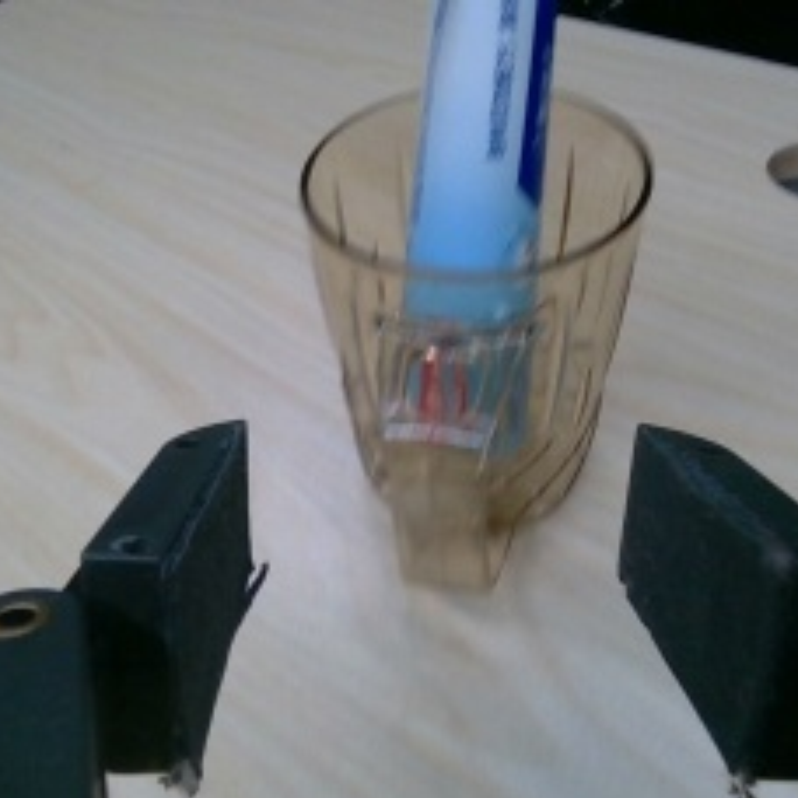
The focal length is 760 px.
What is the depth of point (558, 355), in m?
0.172
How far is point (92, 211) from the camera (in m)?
0.357
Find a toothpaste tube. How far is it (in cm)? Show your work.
Position in the image: (484, 96)
Opposite edges: (409, 214), (538, 229)
Size in the image = sqrt((538 - 409)^2 + (229 - 214)^2) = 130 px
Actual size ≈ 2.8 cm
Distance from the camera = focal length * actual size / size in the image = 760 * 2.8 / 130 = 16.4 cm
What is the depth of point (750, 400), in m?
0.246
